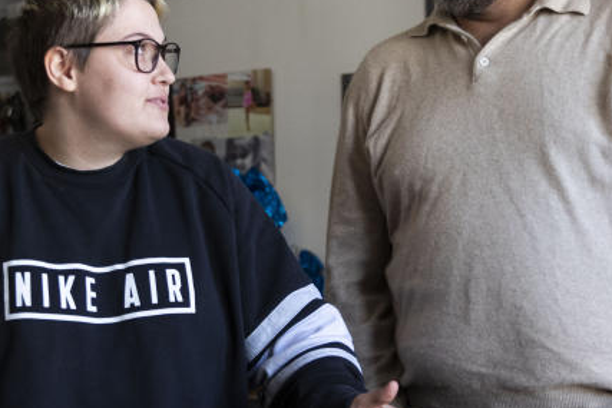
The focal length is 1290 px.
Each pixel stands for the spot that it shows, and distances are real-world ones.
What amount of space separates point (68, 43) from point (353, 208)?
0.55 meters

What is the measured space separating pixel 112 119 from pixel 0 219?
20 cm

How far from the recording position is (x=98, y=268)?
163 centimetres

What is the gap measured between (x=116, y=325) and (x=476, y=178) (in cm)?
56

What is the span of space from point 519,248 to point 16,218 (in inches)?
26.8

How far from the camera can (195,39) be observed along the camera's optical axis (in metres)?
4.53

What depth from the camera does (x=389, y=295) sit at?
2.05 metres

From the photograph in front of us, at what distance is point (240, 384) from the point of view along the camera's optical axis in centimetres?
167

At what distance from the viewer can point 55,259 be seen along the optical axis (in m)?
1.63

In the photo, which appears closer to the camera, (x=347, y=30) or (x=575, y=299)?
(x=575, y=299)

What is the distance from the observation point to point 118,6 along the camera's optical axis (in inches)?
70.0

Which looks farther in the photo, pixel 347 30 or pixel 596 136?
pixel 347 30

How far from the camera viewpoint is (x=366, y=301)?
6.74ft

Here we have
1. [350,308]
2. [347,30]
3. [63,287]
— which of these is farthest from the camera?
[347,30]

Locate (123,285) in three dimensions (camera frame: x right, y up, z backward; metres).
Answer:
(-0.23, -0.10, -1.62)

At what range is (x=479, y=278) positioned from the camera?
1.79 metres

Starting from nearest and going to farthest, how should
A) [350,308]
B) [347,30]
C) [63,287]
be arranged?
[63,287], [350,308], [347,30]

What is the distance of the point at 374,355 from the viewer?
2025mm

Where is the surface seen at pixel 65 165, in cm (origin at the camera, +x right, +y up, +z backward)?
(-33, 5, -173)

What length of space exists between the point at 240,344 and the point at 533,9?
656 millimetres

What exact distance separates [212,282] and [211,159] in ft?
0.68

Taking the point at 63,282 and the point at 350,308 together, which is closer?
the point at 63,282

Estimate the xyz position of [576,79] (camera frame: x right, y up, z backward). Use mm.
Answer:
(378, 174, -1816)
